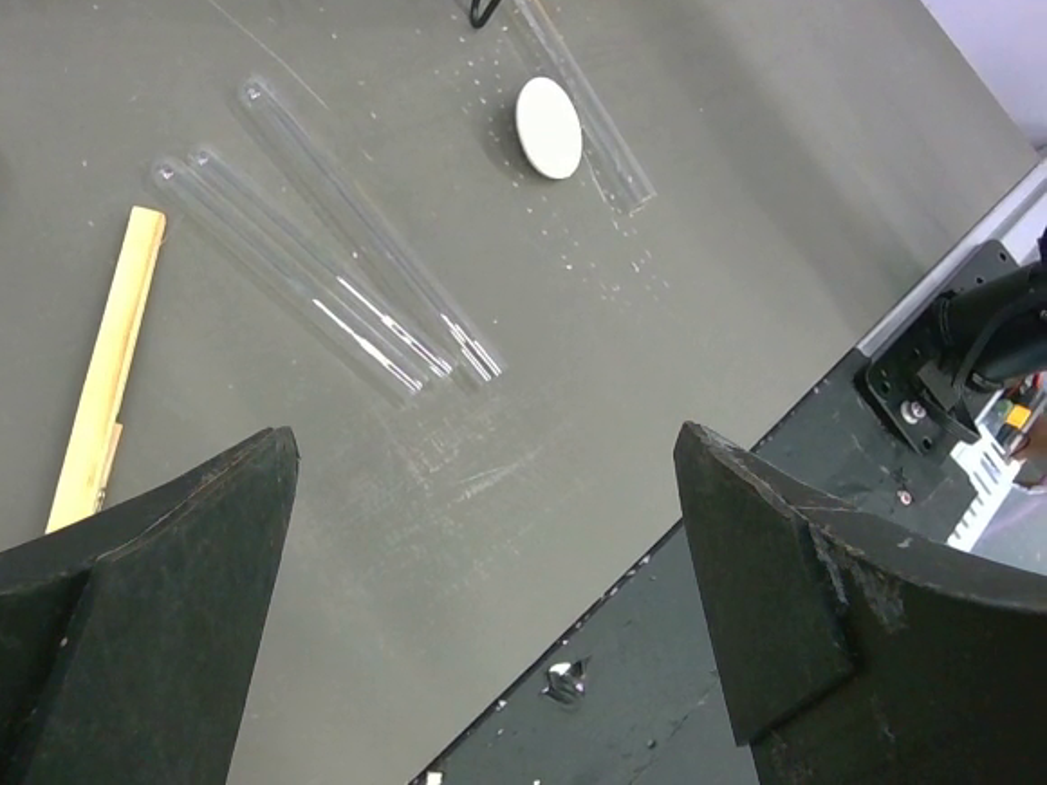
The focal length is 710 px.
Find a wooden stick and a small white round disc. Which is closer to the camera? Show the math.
Wooden stick: at (94, 437), depth: about 25.1 cm
Small white round disc: at (547, 116), depth: about 36.9 cm
Compare the depths: 25.1 < 36.9
Answer: wooden stick
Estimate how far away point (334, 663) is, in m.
0.270
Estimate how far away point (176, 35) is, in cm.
32.5
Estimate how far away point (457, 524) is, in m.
0.304
